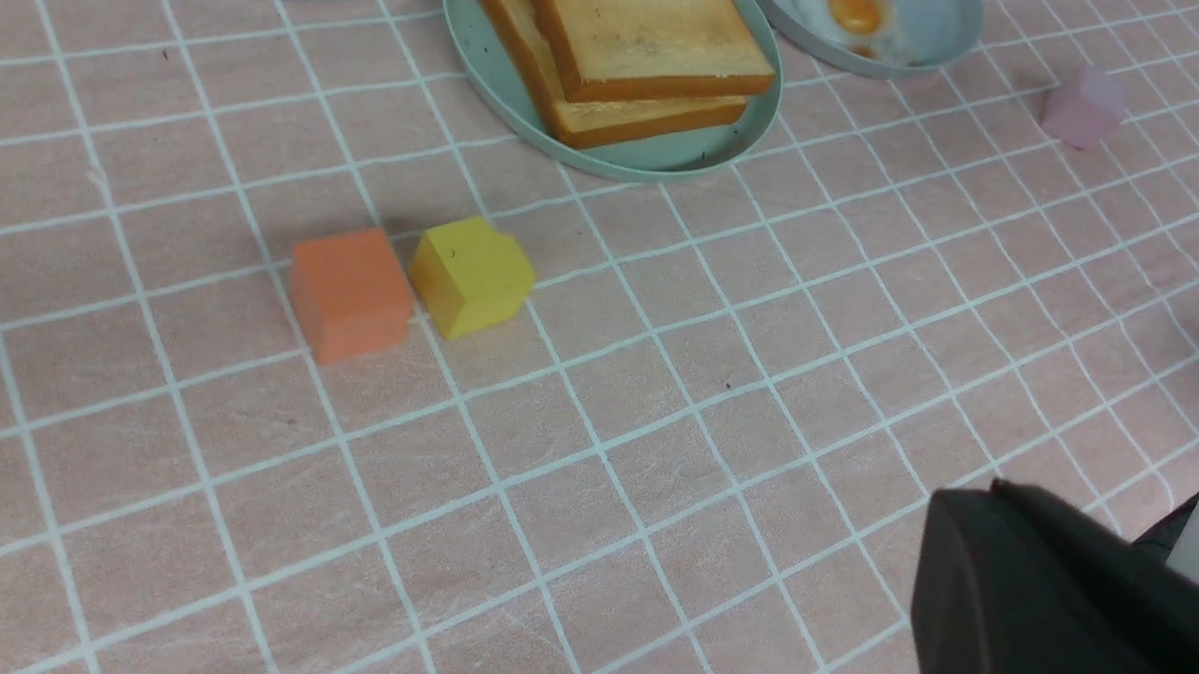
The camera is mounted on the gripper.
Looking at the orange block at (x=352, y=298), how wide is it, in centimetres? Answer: 4.5 cm
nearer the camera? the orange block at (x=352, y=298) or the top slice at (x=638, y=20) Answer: the orange block
